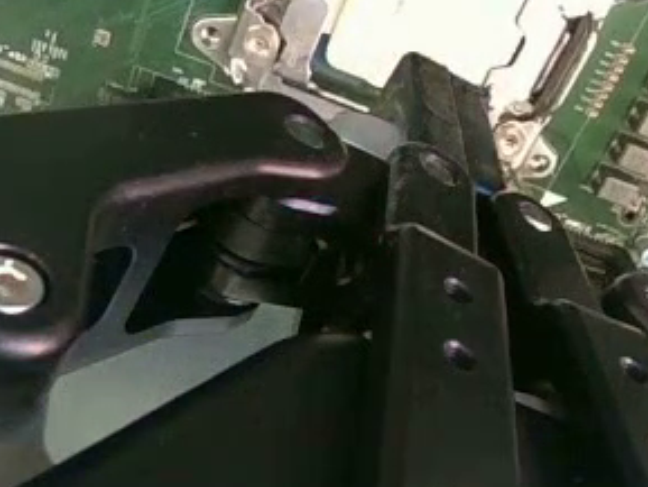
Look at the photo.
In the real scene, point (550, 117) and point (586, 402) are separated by 15.2 cm, point to point.
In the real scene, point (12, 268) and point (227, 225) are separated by 3.7 cm, point to point.
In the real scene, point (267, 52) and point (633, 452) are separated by 16.2 cm, point to point.
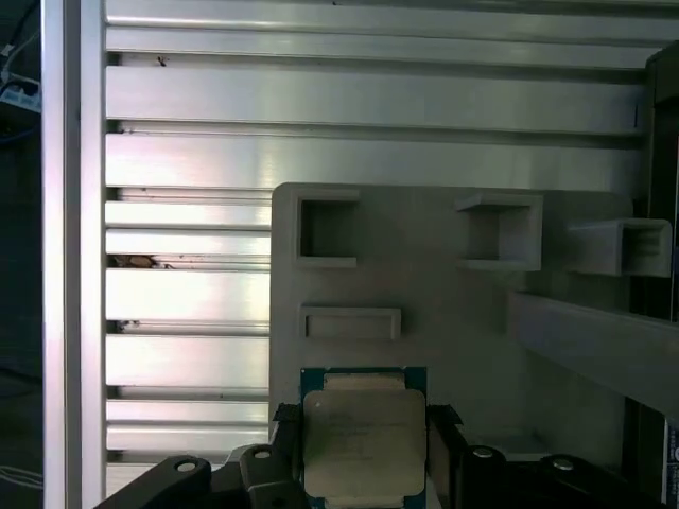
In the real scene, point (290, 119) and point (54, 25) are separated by 14.6 cm, point to point.
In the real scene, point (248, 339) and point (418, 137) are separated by 15.9 cm, point to point.
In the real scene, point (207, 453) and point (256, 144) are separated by 19.0 cm, point to point.
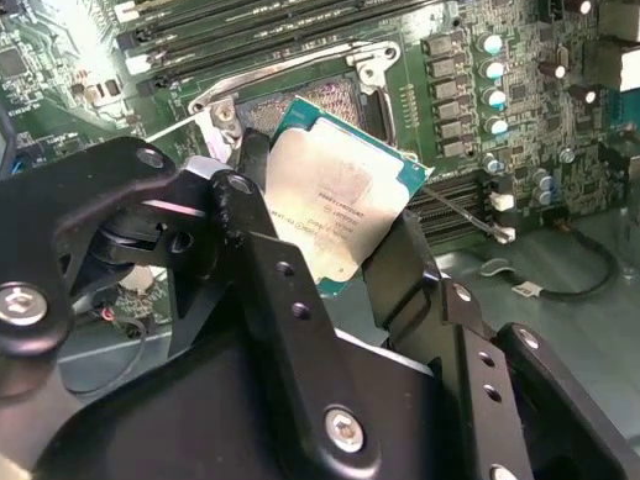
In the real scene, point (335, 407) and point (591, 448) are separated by 5.8 cm, point to point.
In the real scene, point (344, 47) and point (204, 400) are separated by 19.5 cm, point to point.
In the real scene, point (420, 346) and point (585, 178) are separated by 21.1 cm, point to point.
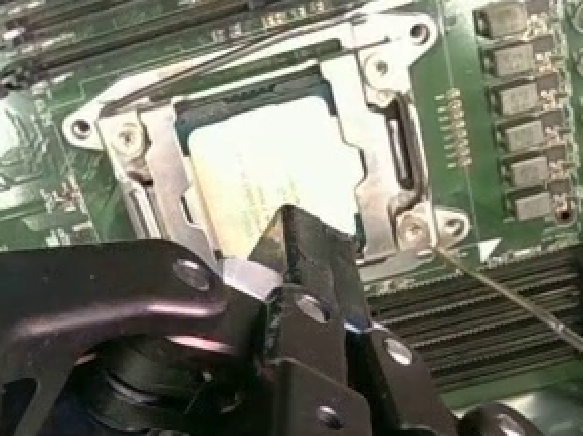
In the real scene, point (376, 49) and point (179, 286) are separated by 12.7 cm, point to point.
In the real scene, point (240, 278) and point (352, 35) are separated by 10.4 cm, point to point.
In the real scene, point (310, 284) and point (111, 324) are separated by 4.8 cm, point to point.
